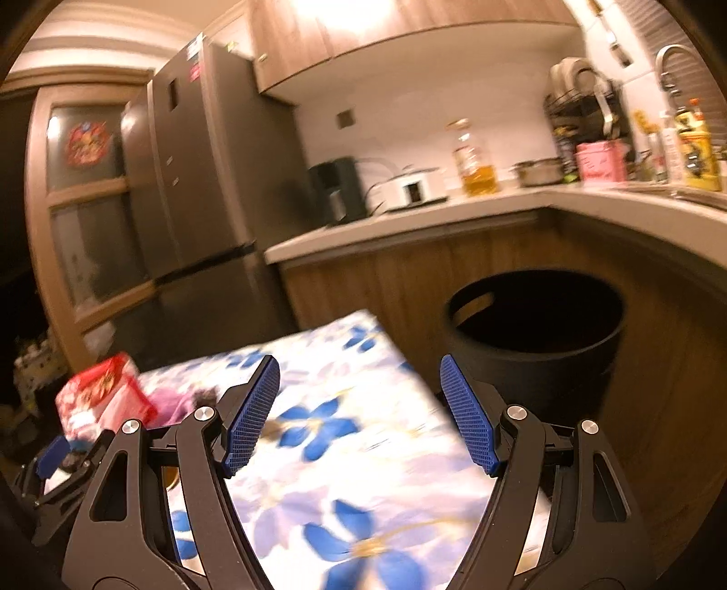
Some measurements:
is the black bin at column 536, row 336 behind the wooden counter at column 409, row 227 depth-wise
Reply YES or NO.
NO
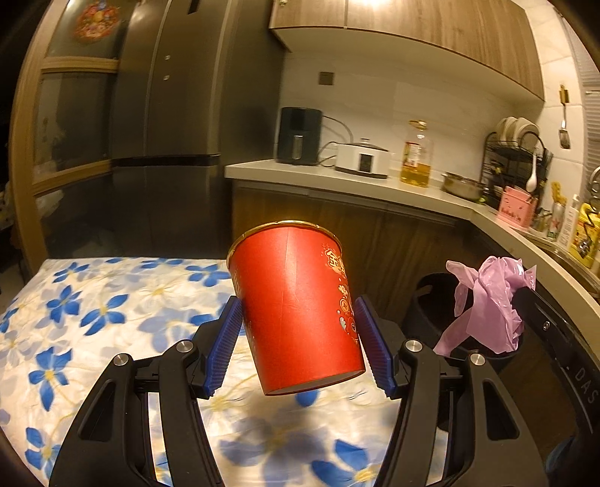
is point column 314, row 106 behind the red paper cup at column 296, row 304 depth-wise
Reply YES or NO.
YES
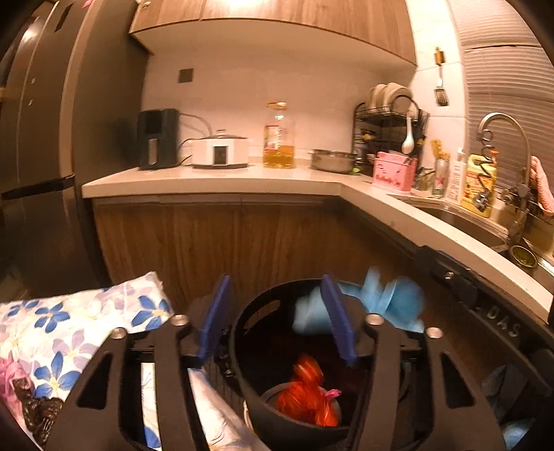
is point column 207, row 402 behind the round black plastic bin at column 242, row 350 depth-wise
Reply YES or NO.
NO
